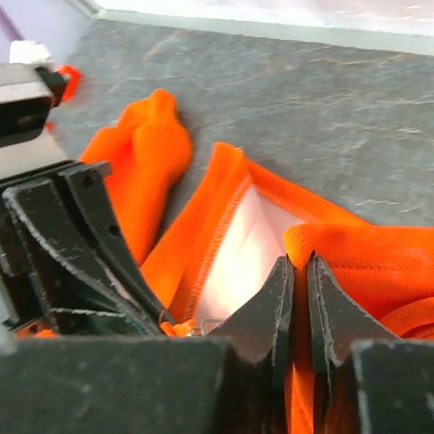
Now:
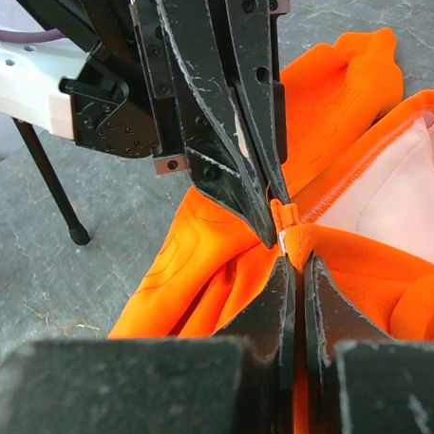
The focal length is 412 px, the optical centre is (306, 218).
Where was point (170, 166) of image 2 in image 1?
moved
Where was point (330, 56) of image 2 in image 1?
[115, 136]
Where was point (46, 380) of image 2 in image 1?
on the gripper
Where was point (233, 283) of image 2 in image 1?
hidden
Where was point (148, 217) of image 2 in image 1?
hidden
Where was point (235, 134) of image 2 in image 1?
moved
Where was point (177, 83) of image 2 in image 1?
moved
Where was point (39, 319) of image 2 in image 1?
out of view
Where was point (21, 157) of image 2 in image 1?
out of view
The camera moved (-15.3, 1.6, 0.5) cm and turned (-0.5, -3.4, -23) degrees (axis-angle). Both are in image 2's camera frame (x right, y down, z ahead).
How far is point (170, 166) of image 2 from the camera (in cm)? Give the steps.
In image 1: it moved, so can't triangulate
Depth by eye ≈ 23.8 cm
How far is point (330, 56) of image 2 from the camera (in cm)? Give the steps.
In image 1: (115, 136)
Lens distortion: small
Corrected for the turn = (115, 136) rotated by (0.5, 3.4, 23) degrees = (189, 72)
Parallax in x = 189 − 330 = -141 px
Pixels from centre = 189 − 306 = -117 px
Depth = (focal length × move right − pixels from centre × move ahead) ÷ parallax = (412 × (-15.3) − (-117) × 0.5) ÷ (-141) = (-6303.6 − (-58.5)) ÷ (-141) = -6245.1 ÷ (-141) = 44.3 cm
